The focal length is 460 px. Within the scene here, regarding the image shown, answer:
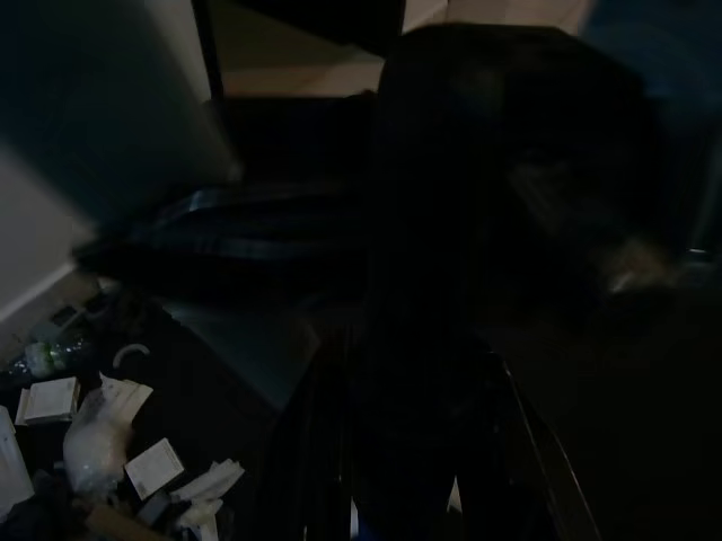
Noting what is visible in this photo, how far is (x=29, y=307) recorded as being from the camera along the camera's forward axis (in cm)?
71.6

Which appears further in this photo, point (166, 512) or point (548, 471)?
point (166, 512)

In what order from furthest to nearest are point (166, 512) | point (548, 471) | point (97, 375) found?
point (97, 375) > point (166, 512) > point (548, 471)

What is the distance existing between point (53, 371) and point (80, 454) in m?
0.165

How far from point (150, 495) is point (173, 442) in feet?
0.244

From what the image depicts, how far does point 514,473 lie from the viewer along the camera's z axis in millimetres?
66

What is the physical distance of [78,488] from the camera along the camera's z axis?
23.55 inches

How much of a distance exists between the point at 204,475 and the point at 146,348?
237mm

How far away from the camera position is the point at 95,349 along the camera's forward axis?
0.739 meters

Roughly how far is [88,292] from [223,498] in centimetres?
42.5

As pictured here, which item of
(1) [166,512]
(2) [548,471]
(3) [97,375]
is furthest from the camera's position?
(3) [97,375]

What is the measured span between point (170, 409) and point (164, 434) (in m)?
0.037

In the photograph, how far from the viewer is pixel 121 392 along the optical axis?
0.694 m

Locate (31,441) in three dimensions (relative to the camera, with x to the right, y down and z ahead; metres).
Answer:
(-0.481, 0.244, 0.665)

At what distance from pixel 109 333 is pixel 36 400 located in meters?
0.135

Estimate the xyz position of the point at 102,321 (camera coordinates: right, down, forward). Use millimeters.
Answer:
(-429, 81, 752)

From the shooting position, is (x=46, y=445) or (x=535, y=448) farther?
(x=46, y=445)

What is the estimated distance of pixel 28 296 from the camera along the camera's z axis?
0.711 meters

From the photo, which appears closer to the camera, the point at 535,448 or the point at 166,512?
the point at 535,448

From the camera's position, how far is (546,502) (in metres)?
0.061

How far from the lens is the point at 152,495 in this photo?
61.6cm

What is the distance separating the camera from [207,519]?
604 mm

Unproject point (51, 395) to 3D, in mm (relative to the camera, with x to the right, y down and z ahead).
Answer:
(-469, 185, 690)
